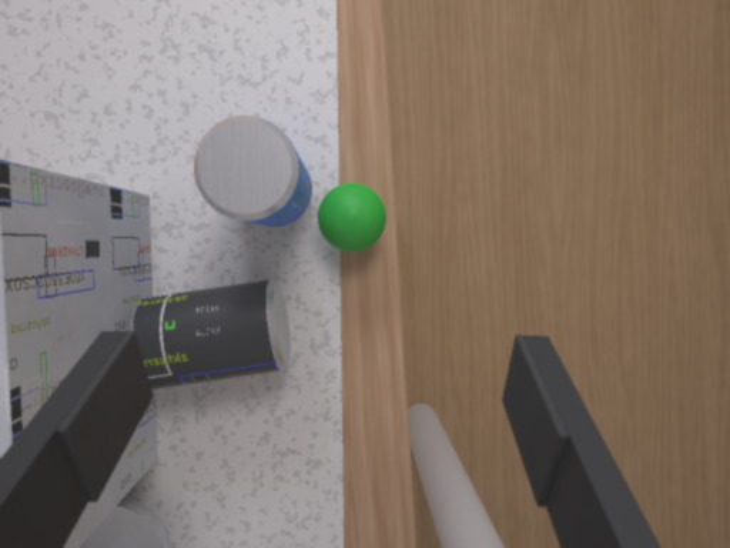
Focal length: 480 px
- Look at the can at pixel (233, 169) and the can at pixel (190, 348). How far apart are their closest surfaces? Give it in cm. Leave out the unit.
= 4.3
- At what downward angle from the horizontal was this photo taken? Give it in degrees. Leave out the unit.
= 86
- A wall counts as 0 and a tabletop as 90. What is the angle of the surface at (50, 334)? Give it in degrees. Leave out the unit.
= 0
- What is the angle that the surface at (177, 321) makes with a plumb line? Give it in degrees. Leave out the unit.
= 61
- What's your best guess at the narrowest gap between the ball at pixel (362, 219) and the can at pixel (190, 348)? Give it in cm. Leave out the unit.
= 5.3
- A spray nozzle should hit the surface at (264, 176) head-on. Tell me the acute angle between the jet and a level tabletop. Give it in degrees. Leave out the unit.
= 90
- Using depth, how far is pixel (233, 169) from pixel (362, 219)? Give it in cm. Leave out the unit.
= 11.0
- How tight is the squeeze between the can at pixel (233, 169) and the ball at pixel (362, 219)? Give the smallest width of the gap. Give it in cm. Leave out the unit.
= 1.1
